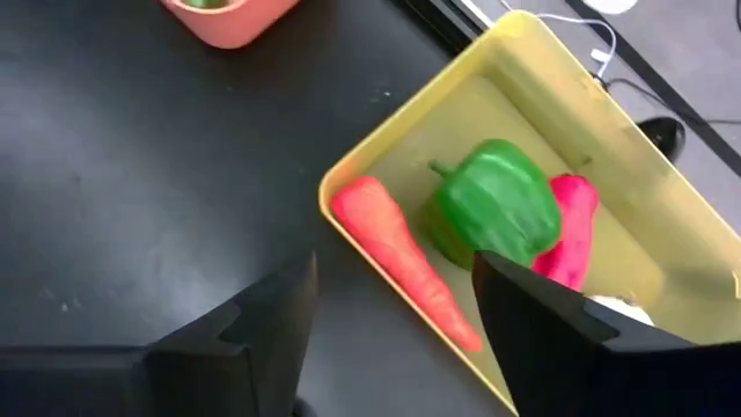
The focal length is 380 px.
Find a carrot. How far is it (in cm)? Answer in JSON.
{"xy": [400, 255], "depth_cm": 23.6}
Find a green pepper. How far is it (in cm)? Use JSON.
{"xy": [498, 209], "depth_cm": 21.3}
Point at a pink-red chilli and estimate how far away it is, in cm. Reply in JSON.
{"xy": [571, 238], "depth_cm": 25.5}
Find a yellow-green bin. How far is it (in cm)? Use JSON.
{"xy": [528, 36], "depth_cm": 24.5}
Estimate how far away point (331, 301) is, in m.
0.258
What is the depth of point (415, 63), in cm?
29.3
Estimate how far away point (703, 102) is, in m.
1.382
